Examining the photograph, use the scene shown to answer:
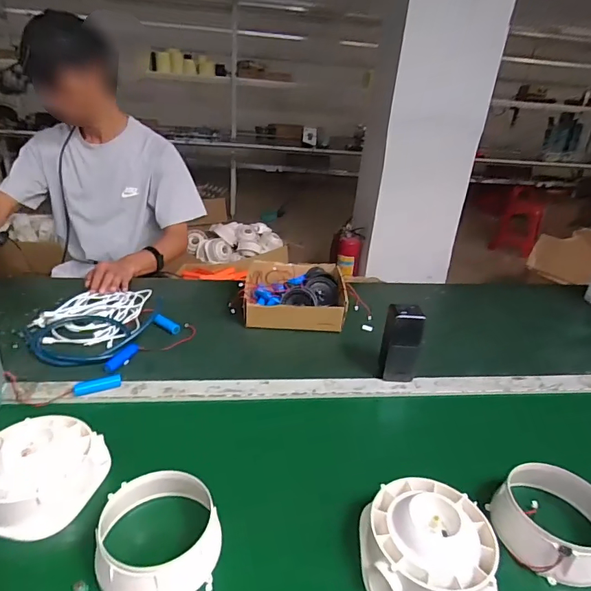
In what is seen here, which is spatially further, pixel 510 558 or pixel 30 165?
pixel 30 165

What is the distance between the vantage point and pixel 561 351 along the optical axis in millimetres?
1310

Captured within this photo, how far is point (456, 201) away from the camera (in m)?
2.430

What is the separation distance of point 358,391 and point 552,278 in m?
2.174

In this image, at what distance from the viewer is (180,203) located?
1196 mm

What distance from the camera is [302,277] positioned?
98.9cm

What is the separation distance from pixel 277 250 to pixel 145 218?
1.210 m

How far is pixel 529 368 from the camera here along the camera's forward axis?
148.4 centimetres

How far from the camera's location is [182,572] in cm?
41.0

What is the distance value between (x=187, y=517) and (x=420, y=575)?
0.262 metres

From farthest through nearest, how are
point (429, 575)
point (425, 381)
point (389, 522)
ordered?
1. point (425, 381)
2. point (389, 522)
3. point (429, 575)

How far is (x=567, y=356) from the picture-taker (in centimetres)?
128.1

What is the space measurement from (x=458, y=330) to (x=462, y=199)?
94.4 cm

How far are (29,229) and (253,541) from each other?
2060mm

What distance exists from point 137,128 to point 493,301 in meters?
1.337

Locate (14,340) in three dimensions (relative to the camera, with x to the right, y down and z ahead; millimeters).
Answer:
(-498, 80, 756)

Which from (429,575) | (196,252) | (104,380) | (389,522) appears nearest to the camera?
(429,575)

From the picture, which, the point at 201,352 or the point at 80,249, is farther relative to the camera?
the point at 80,249

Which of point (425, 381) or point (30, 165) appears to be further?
point (30, 165)

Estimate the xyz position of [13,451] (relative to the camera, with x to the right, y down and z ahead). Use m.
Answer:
(-0.329, 0.182, 0.498)

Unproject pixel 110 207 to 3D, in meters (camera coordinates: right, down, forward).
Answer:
(-0.519, -0.248, 1.201)

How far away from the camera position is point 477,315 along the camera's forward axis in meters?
1.697

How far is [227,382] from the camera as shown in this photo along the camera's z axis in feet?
2.322
